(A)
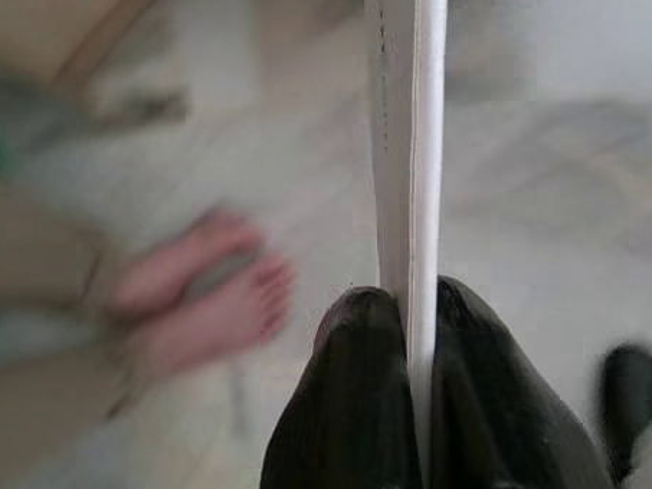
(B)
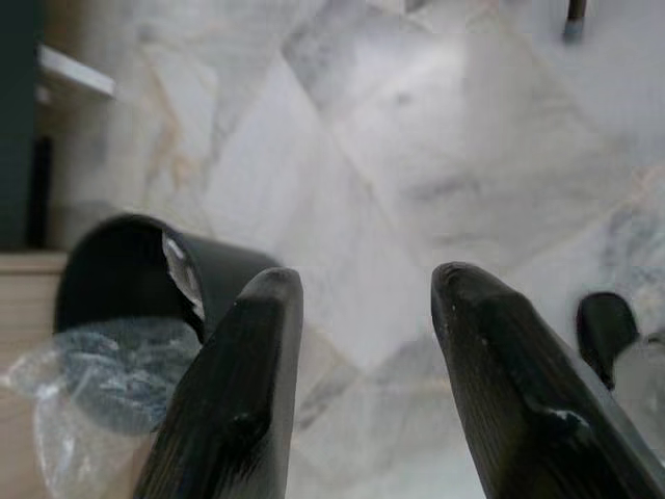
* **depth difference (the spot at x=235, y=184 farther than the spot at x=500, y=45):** 0.201 metres
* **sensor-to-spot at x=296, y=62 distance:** 0.746 metres
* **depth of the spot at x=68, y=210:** 0.976 metres
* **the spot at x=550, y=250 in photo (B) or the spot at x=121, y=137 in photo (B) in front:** The spot at x=550, y=250 in photo (B)
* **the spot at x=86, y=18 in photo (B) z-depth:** 0.959 metres
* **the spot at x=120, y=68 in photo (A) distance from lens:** 0.864 metres
